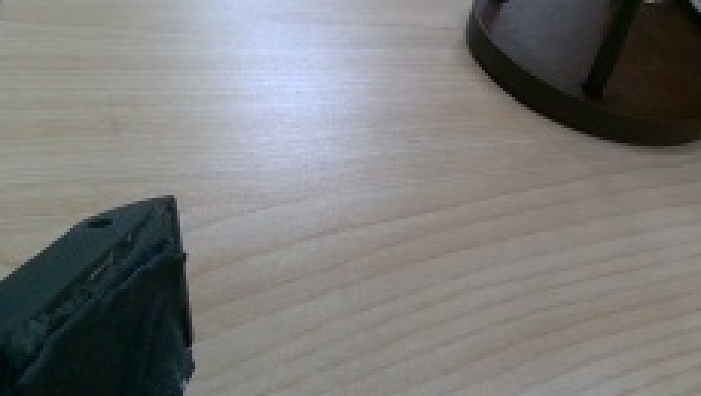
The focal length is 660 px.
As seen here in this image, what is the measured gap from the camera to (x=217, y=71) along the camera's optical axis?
0.692ft

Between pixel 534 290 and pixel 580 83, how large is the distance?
9.1cm

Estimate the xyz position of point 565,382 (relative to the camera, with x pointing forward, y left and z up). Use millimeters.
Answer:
(143, -48, -42)

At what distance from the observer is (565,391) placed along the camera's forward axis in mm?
141

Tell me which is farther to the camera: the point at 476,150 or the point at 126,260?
the point at 476,150

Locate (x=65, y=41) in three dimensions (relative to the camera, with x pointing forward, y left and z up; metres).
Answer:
(0.209, 0.084, 0.047)

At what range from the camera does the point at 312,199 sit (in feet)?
0.574

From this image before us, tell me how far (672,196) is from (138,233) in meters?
0.174

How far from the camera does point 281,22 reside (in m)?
0.240

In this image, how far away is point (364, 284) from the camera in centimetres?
15.6

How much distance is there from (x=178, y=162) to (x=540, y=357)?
10.3cm

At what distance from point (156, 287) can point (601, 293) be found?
0.121 metres

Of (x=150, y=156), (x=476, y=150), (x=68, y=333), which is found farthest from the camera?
(x=476, y=150)

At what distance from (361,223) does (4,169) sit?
0.281 ft

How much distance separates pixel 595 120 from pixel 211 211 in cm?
12.9

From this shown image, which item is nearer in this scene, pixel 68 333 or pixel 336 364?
pixel 68 333

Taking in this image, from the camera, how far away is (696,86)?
232 mm

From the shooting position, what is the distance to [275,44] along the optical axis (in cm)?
22.9

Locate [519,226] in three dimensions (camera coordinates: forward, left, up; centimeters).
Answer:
(17.9, -4.7, -0.8)

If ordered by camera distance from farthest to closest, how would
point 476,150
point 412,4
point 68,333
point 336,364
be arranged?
point 412,4 → point 476,150 → point 336,364 → point 68,333

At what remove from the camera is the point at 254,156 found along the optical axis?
0.603 ft

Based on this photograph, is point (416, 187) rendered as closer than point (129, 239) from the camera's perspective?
No

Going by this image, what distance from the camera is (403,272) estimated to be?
16.0 centimetres
